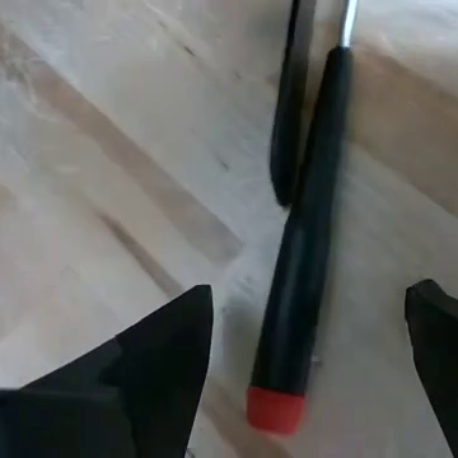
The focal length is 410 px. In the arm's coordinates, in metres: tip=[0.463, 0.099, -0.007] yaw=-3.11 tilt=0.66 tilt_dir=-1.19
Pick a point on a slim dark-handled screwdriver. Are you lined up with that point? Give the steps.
Slim dark-handled screwdriver: pixel (300, 255)
Going straight down, the gripper lands at: (310, 301)
Offset right in the image ≈ -0.002 m
Offset up in the image ≈ 0.011 m
Image right, in the arm's axes = (cos(yaw), sin(yaw)) = (cos(-3.11), sin(-3.11)) = (-1.000, -0.032)
Image up, in the arm's axes = (-sin(yaw), cos(yaw)) = (0.032, -1.000)
Move = offset right × image right + offset up × image up = -0.002 × (-1.000, -0.032) + 0.011 × (0.032, -1.000) = (0.002, -0.011) m
Goal = tip + move = (0.463, 0.099) + (0.002, -0.011) = (0.465, 0.088) m
Distance to move = √(0.002² + (-0.011)²) = 0.011 m
Lined up (within 0.02 m)? 0.011 < 0.02, so yes
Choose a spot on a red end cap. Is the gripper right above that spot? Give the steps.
Red end cap: pixel (274, 410)
Going straight down, the gripper lands at: (310, 301)
Offset right in the image ≈ -0.009 m
Offset up in the image ≈ -0.027 m
Image right, in the arm's axes = (cos(yaw), sin(yaw)) = (cos(-3.11), sin(-3.11)) = (-1.000, -0.032)
Image up, in the arm's axes = (-sin(yaw), cos(yaw)) = (0.032, -1.000)
Move = offset right × image right + offset up × image up = -0.009 × (-1.000, -0.032) + (-0.027) × (0.032, -1.000) = (0.008, 0.027) m
Goal = tip + move = (0.463, 0.099) + (0.008, 0.027) = (0.471, 0.126) m
Distance to move = √(0.008² + 0.027²) = 0.028 m
Lined up (within 0.02 m)? 0.028 ≥ 0.02, so no
